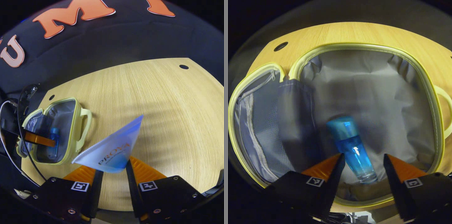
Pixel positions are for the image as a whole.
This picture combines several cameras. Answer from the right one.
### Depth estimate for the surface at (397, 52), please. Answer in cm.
Approximately 13.1 centimeters

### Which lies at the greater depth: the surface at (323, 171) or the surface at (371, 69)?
The surface at (371, 69)

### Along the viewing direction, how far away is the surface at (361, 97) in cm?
Approximately 17.9 centimeters

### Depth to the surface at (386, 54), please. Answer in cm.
Approximately 14.4 centimeters

